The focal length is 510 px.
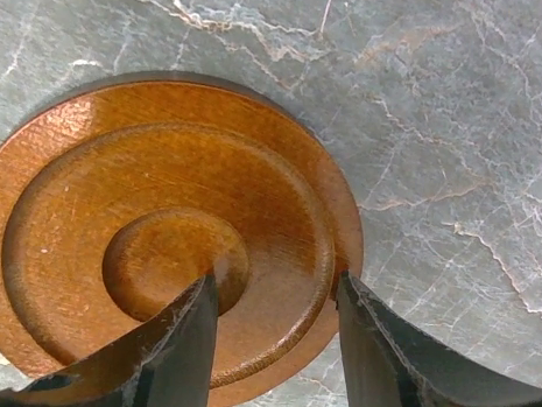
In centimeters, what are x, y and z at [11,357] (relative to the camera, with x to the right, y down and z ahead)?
(-7.8, 4.7, 15.1)

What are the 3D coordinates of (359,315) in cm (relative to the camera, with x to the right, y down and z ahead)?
(1.9, 2.4, 10.7)

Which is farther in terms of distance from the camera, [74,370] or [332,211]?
[332,211]

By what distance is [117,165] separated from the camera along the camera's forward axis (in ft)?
0.43

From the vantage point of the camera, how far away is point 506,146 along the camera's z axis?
15.1 centimetres

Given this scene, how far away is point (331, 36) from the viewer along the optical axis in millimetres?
130

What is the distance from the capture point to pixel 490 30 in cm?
13.5

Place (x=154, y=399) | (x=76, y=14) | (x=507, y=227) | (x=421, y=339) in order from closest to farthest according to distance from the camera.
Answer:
(x=154, y=399) < (x=421, y=339) < (x=76, y=14) < (x=507, y=227)

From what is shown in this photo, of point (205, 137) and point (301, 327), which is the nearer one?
point (205, 137)

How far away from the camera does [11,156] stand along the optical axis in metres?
0.13

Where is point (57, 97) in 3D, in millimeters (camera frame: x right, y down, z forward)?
(-53, -26, 127)

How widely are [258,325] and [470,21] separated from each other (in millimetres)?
106

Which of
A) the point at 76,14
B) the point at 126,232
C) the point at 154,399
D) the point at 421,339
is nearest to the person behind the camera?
the point at 154,399

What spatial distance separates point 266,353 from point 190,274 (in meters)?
0.04

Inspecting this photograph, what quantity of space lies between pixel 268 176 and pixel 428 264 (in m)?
0.07

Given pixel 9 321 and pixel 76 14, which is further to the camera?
pixel 9 321

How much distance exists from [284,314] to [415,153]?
2.47 inches

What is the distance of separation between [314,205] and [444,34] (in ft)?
0.19

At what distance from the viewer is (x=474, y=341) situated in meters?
0.18

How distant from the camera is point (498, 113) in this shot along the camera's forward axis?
146 mm

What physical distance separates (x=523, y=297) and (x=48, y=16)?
17.3cm

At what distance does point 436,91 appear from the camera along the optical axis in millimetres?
140

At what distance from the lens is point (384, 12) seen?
129mm
